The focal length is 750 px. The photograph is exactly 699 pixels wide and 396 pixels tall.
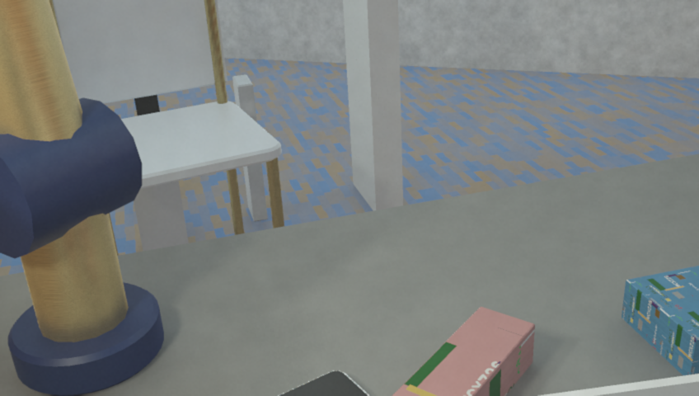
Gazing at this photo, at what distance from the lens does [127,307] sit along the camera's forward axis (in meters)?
0.627

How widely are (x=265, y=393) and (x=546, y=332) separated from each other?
0.773 ft

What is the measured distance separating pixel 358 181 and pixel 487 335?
1963mm

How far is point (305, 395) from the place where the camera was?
0.557 metres

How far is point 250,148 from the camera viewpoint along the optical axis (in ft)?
5.527

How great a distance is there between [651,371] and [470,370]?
153mm

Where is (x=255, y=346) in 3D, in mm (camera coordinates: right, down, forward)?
(-79, 124, 629)

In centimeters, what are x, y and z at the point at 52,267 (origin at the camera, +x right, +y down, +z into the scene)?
(-22.1, 5.2, 56.1)

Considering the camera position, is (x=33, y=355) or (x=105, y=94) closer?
(x=33, y=355)

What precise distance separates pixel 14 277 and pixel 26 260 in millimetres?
215

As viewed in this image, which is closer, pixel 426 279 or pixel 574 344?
pixel 574 344

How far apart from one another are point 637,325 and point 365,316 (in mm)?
226

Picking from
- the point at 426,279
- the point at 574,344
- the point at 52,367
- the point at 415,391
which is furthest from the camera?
the point at 426,279

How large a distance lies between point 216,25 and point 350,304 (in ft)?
4.542

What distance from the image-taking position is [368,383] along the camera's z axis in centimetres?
57.9

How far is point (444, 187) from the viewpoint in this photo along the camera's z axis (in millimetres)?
2544

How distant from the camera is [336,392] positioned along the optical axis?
1.833 ft

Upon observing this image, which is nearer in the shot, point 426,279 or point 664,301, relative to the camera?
point 664,301

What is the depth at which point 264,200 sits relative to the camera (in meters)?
2.364

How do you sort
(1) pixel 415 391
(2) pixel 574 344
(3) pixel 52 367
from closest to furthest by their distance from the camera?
1. (1) pixel 415 391
2. (3) pixel 52 367
3. (2) pixel 574 344

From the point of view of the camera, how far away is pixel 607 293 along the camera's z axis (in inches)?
26.54

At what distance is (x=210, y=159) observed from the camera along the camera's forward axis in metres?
1.634

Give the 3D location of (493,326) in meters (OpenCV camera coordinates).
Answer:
(0.110, 0.098, 0.575)
